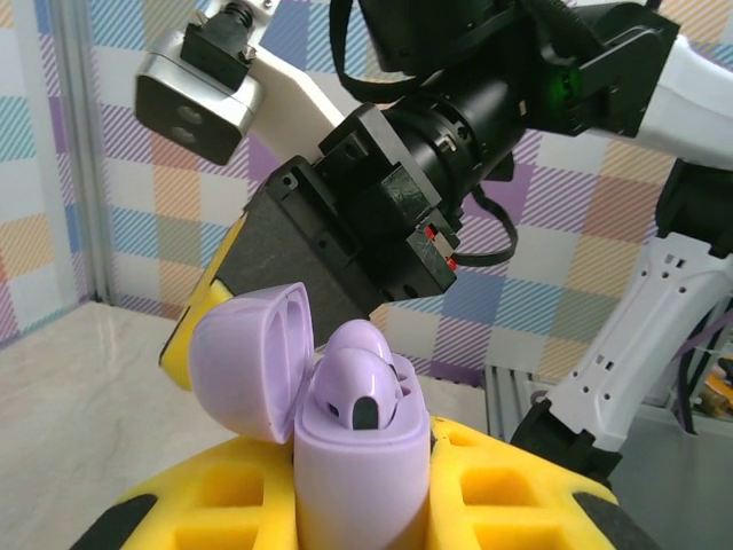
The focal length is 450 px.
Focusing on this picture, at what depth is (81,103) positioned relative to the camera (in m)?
0.725

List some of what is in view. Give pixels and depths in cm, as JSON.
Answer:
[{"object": "purple charging case", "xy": [361, 481], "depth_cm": 5.7}]

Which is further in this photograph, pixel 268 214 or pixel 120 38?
pixel 120 38

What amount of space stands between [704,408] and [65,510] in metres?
0.877

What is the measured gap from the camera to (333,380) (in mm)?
63

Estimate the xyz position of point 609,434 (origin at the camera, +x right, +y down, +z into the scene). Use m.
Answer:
(0.214, 0.136, 0.382)

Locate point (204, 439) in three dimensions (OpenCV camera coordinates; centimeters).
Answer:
(-18.9, 19.8, 54.3)

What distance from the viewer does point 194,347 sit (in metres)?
0.064

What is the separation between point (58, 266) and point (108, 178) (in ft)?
0.579

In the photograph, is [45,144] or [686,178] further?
[45,144]

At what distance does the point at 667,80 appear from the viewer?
0.241m

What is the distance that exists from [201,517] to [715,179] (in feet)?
1.496

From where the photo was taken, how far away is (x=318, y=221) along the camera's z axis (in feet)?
0.532

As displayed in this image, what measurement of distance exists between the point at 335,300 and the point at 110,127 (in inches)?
30.61

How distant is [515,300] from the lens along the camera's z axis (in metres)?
0.722

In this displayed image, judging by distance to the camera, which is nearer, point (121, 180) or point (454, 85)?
point (454, 85)

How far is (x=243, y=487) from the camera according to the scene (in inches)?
2.68

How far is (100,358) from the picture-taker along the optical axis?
2.172 ft
